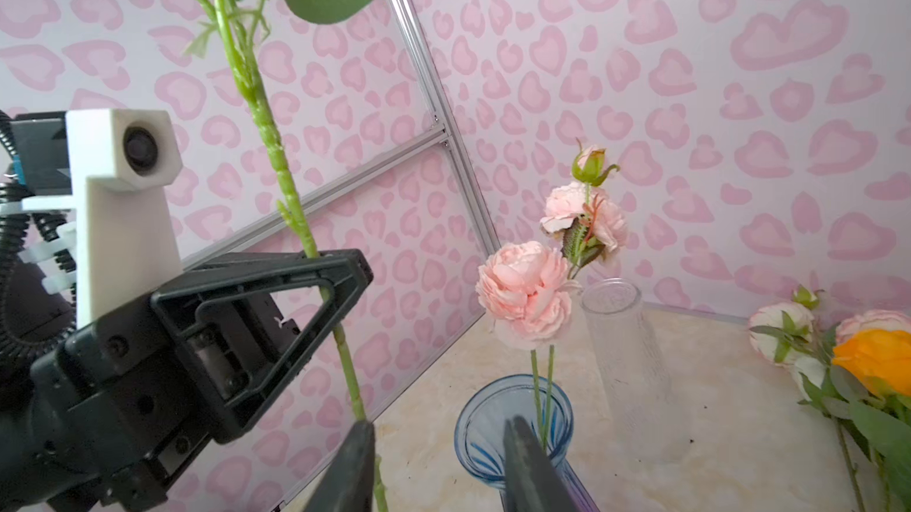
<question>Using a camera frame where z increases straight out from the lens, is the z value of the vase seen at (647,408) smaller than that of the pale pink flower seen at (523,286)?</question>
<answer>no</answer>
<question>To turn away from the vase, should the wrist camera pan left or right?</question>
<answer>left</answer>
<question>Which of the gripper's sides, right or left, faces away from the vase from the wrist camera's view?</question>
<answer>left</answer>
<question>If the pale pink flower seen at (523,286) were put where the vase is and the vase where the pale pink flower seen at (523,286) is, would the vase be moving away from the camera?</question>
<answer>no</answer>
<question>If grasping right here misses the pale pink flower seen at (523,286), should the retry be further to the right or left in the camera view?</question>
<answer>right</answer>
